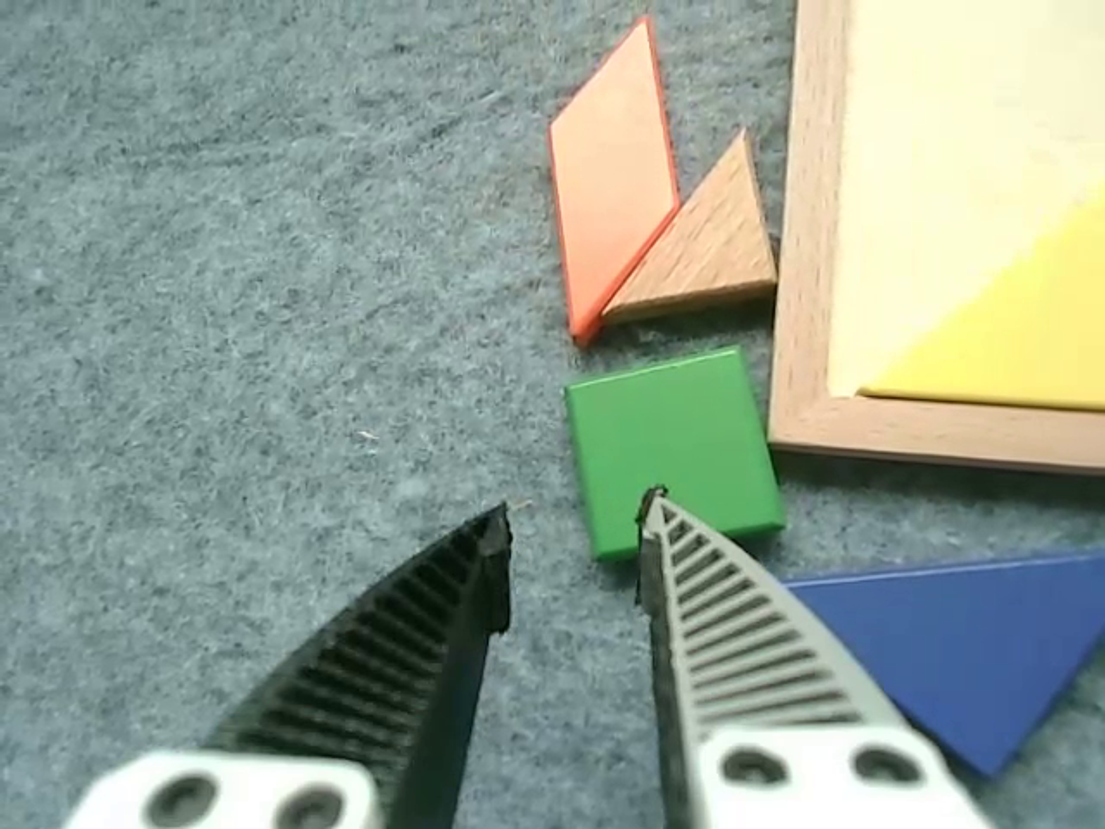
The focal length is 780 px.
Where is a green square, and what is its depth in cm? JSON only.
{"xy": [674, 449], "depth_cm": 14.5}
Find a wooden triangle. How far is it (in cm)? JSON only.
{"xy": [708, 242], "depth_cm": 15.3}
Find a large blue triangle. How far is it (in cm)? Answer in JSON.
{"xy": [950, 631], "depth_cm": 12.8}
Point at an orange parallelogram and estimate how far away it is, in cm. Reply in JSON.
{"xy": [613, 173], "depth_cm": 16.1}
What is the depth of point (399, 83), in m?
0.191
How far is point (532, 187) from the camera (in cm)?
17.6
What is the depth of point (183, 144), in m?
0.202
